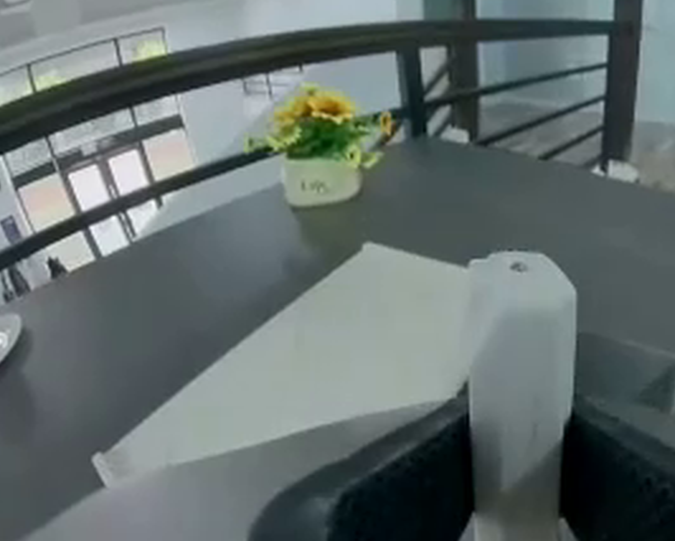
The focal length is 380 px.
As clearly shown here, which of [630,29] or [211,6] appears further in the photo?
[211,6]

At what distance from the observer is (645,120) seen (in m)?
2.89

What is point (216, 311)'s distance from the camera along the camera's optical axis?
50.0 centimetres

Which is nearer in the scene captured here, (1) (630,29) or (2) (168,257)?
(2) (168,257)

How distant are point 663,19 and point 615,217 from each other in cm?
395.0

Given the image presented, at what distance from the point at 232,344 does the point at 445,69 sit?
3.18m

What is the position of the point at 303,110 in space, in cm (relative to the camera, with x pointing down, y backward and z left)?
(-24.1, -59.2, 6.4)

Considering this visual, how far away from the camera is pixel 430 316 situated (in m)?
0.27

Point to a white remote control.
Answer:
[518, 420]

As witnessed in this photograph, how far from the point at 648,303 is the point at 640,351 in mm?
153

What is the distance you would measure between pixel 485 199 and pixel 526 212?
79 millimetres

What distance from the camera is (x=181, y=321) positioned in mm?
502

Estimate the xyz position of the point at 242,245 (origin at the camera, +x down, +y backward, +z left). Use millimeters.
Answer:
(-36, -622, 144)

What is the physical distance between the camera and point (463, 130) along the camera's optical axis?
3139 millimetres

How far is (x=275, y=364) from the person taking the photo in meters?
0.27

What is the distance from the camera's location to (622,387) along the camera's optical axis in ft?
0.70

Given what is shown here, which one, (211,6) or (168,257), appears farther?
(211,6)

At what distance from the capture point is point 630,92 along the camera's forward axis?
5.199ft
